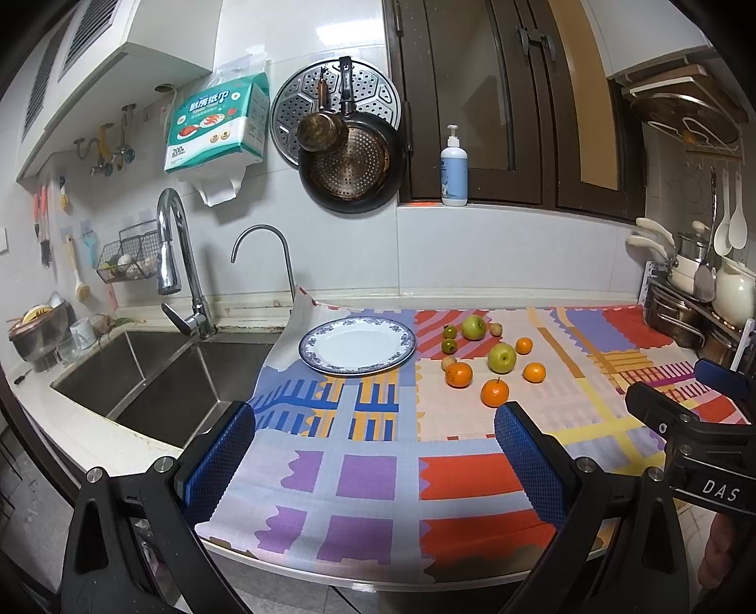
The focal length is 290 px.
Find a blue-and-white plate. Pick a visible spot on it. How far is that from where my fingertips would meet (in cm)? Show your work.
Where the fingertips would meet: pixel (374, 396), depth ≈ 13.1 cm
Blue-and-white plate: pixel (358, 344), depth ≈ 56.1 cm
Forward = object depth - fingertip depth = 56.1 - 13.1 = 43.0 cm
Right of the fingertips ≈ -3.1 cm
Down from the fingertips ≈ 1.0 cm
Total distance = √(forward² + right² + down²) = √(43.0² + (-3.1)² + 1.0²) = 43.1 cm
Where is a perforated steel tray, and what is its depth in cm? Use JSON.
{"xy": [376, 97], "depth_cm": 47.9}
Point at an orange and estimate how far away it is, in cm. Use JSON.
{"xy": [494, 393], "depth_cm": 36.6}
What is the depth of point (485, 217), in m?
0.58
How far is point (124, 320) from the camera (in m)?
0.77
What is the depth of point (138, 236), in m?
0.64
